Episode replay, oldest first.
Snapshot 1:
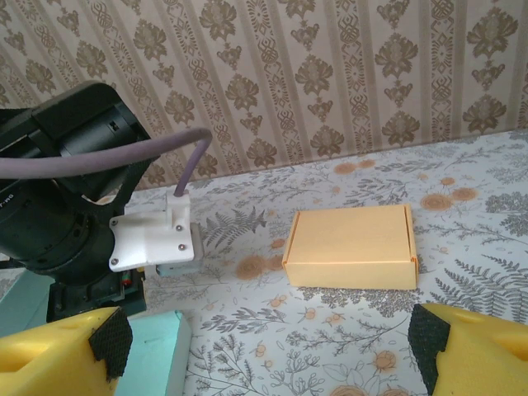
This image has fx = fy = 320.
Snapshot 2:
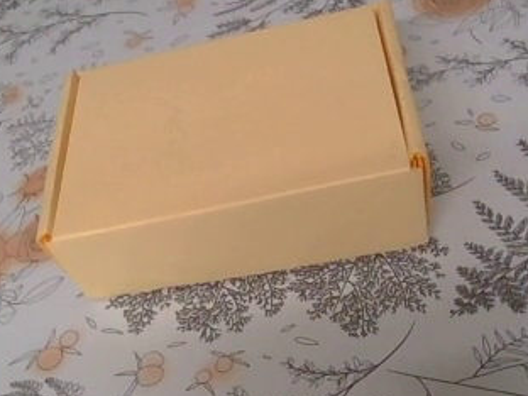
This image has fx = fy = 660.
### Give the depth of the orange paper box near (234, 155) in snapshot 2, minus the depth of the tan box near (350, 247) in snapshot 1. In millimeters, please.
-123

